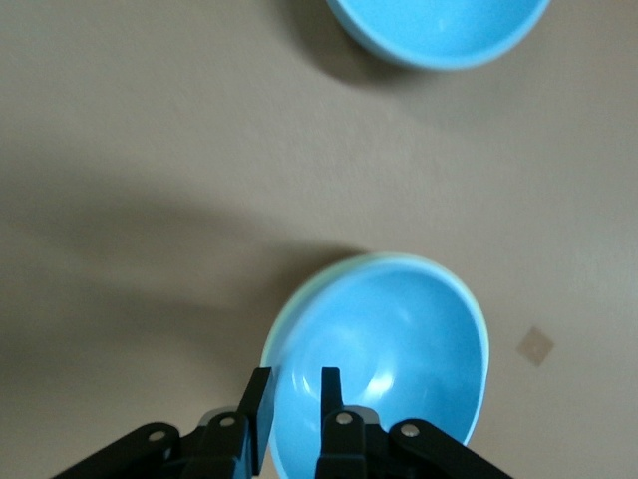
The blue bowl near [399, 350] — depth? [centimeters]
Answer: It's about 24.7 centimeters away.
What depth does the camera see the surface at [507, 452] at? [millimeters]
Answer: 321 millimeters.
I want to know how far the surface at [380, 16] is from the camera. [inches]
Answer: It's roughly 8.7 inches from the lens.
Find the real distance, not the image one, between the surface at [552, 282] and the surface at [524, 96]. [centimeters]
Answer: About 14.2 centimeters, straight-line.
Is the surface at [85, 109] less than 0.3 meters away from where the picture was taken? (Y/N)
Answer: Y
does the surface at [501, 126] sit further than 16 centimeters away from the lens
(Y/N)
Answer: Y
